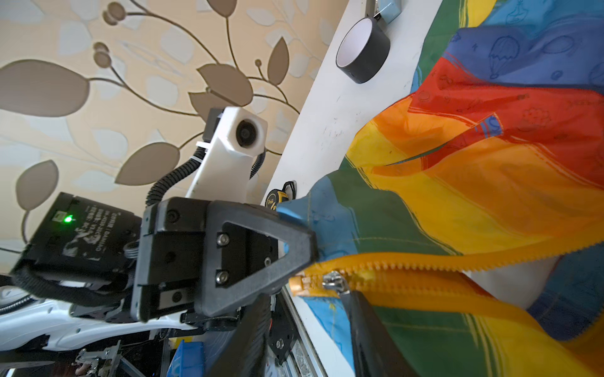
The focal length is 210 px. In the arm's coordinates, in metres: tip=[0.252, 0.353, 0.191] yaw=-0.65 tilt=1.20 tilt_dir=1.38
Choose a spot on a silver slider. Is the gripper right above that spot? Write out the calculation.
Silver slider: at (333, 281)
Going straight down, the gripper lands at: (339, 304)
Gap right in the picture ≈ 0.001 m
Gap up in the picture ≈ 0.009 m
Picture right, in the arm's axes = (cos(yaw), sin(yaw)) = (cos(-0.65), sin(-0.65)) = (0.796, -0.605)
Picture up, in the arm's axes = (-sin(yaw), cos(yaw)) = (0.605, 0.796)
Move = gap right × picture right + gap up × picture up = 0.001 × (0.796, -0.605) + 0.009 × (0.605, 0.796) = (0.006, 0.007) m
Target = tip + move = (0.252, 0.353) + (0.006, 0.007) = (0.258, 0.360) m
Distance to move = √(0.006² + 0.007²) = 0.009 m
Lined up (within 0.02 m)? 0.009 < 0.02, so yes
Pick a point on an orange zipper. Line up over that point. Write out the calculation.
Orange zipper: at (408, 264)
Going straight down, the gripper lands at: (339, 304)
Gap right in the picture ≈ 0.031 m
Gap up in the picture ≈ 0.016 m
Picture right, in the arm's axes = (cos(yaw), sin(yaw)) = (cos(-0.65), sin(-0.65)) = (0.796, -0.605)
Picture up, in the arm's axes = (-sin(yaw), cos(yaw)) = (0.605, 0.796)
Move = gap right × picture right + gap up × picture up = 0.031 × (0.796, -0.605) + 0.016 × (0.605, 0.796) = (0.034, -0.006) m
Target = tip + move = (0.252, 0.353) + (0.034, -0.006) = (0.286, 0.347) m
Distance to move = √(0.034² + (-0.006)²) = 0.035 m
Lined up to begin with (within 0.02 m)? 0.035 ≥ 0.02, so no
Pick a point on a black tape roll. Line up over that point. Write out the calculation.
Black tape roll: at (363, 51)
Going straight down, the gripper lands at: (339, 304)
Gap right in the picture ≈ -0.008 m, ignoring height (the point only appears right of the landing spot because of the viewpoint)
Gap up in the picture ≈ 0.347 m
Picture right, in the arm's axes = (cos(yaw), sin(yaw)) = (cos(-0.65), sin(-0.65)) = (0.796, -0.605)
Picture up, in the arm's axes = (-sin(yaw), cos(yaw)) = (0.605, 0.796)
Move = gap right × picture right + gap up × picture up = -0.008 × (0.796, -0.605) + 0.347 × (0.605, 0.796) = (0.204, 0.281) m
Target = tip + move = (0.252, 0.353) + (0.204, 0.281) = (0.456, 0.634) m
Distance to move = √(0.204² + 0.281²) = 0.347 m
Lined up to begin with (within 0.02 m)? 0.347 ≥ 0.02, so no
